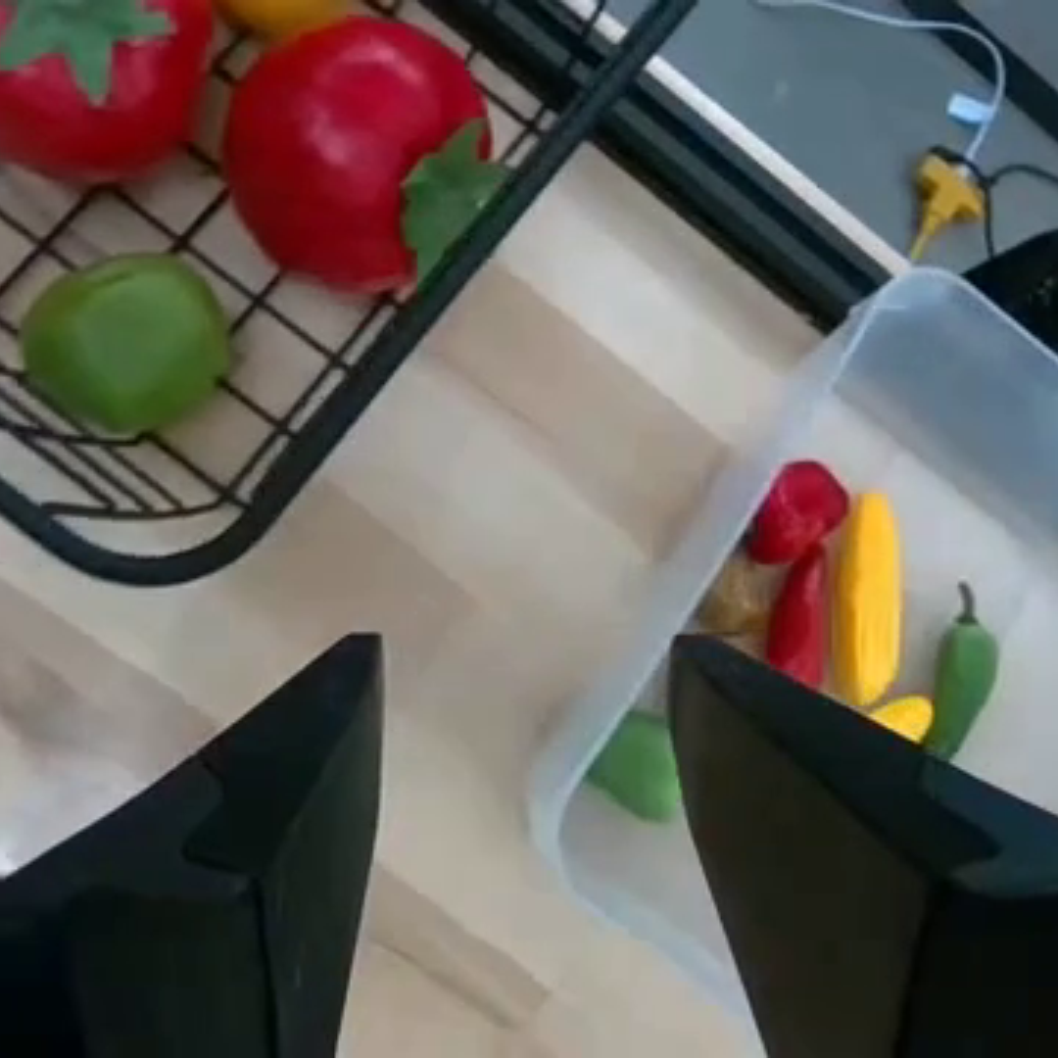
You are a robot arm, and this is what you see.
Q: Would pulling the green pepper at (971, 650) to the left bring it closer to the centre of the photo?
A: Yes
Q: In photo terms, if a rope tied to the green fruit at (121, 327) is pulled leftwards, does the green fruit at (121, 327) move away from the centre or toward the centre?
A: Away from the centre
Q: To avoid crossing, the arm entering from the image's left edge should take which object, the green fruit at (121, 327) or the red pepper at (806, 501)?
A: The green fruit
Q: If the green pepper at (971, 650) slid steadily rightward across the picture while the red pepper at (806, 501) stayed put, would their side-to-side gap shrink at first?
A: No
